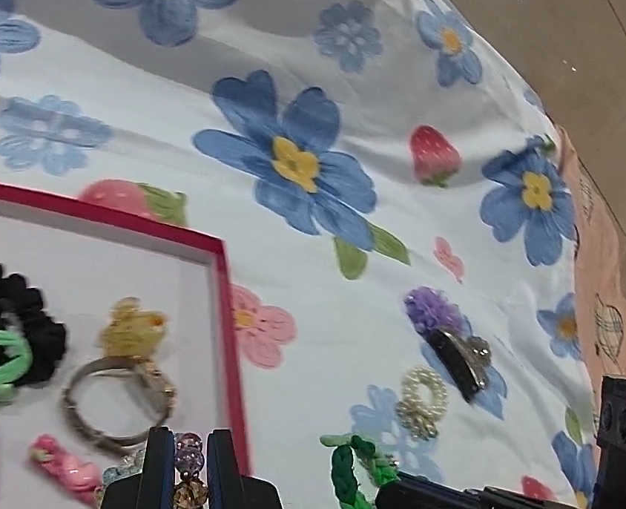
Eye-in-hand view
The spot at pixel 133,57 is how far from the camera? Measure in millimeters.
~475 millimeters.

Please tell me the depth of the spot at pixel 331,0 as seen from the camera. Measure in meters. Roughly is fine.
~0.57 meters.

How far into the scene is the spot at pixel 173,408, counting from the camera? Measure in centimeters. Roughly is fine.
~26 centimeters.

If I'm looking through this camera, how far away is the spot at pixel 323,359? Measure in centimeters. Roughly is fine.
~38 centimeters.

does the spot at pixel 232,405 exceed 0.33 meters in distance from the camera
No.

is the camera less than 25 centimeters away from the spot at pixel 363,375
No.

